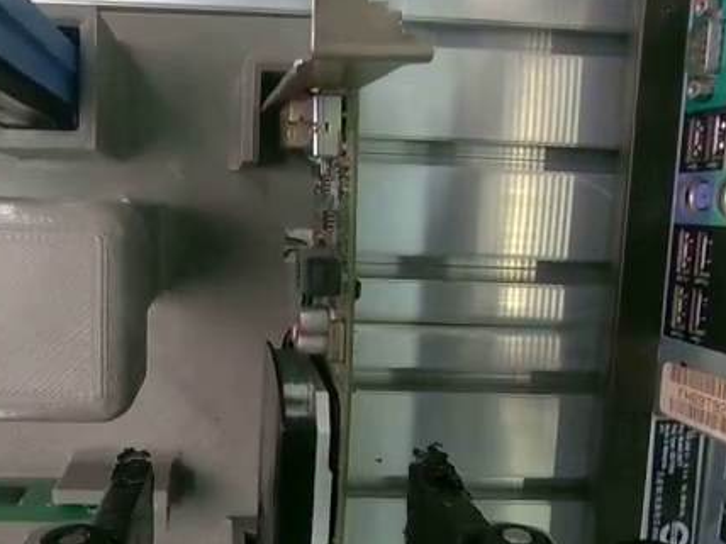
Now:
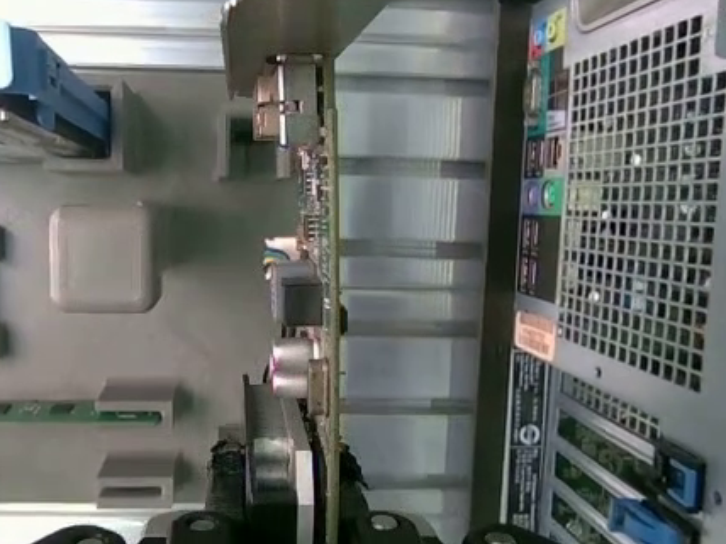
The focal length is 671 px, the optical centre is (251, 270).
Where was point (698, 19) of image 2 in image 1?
out of view
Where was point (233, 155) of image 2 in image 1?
[263, 129]
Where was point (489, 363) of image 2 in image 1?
[618, 431]
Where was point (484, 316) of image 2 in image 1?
[612, 366]
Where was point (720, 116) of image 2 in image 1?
out of view
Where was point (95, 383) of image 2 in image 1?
[59, 455]
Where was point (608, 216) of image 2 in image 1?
out of view
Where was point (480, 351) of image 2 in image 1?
[604, 414]
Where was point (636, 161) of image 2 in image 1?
out of view
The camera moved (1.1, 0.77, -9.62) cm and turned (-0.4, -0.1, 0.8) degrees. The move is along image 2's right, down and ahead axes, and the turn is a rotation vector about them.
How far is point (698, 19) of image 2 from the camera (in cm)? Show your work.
In image 1: out of view, so can't triangulate
Estimated depth: about 19.4 cm
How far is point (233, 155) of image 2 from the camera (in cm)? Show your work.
In image 1: (263, 129)
Lens distortion: small
Corrected for the turn = (263, 129) rotated by (0.4, 0.1, -0.8) degrees = (262, 124)
Shift in y = 124 - 155 = -31 px
Pixels from centre = 124 - 270 = -146 px
Depth = (focal length * move down - pixels from centre * move ahead) / shift = (671 * 0.77 - (-146) * (-9.62)) / (-31) = (516.67 - 1404.52) / (-31) = -887.85 / (-31) = 28.6 cm
